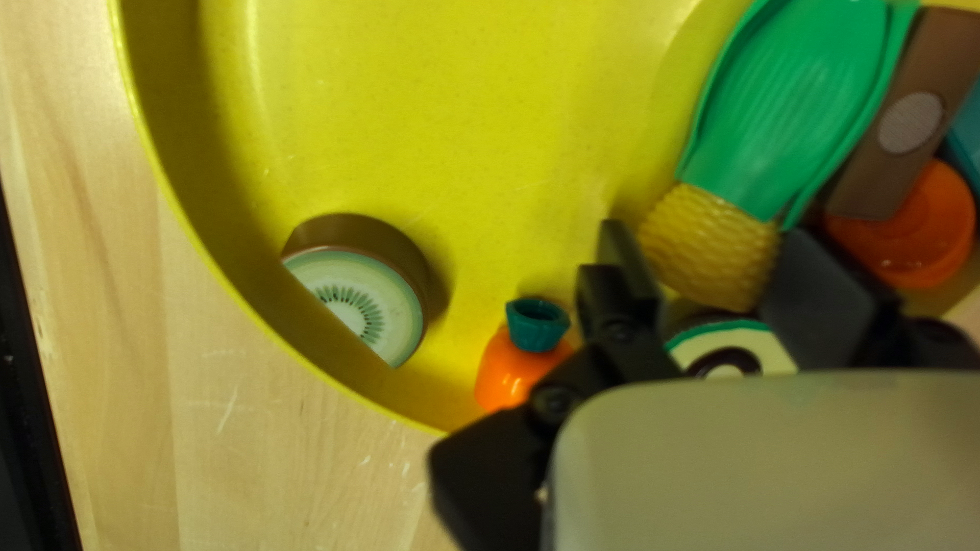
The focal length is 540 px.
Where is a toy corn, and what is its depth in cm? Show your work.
Location: (709, 244)
Opposite edges: (700, 100), (836, 167)
Size in pixels = sqrt((836 - 700)^2 + (167 - 100)^2) = 152 px
Real size ≈ 3.7 cm
Depth = focal length * real size / size in pixels = 540 * 3.7 / 152 = 13.1 cm
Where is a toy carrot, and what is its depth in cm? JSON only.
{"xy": [520, 373], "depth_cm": 16.8}
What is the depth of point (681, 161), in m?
0.152
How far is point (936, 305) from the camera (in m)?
0.176
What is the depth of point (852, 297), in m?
0.119
